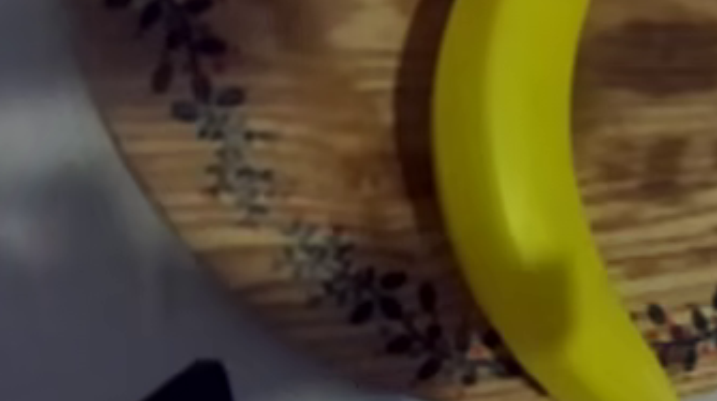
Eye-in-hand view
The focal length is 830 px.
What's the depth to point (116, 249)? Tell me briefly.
I'd estimate 0.229 metres.
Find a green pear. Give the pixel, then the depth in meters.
I can't spot any green pear.
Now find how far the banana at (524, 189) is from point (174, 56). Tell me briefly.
That's roughly 0.097 metres.
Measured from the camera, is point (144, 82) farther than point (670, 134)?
no
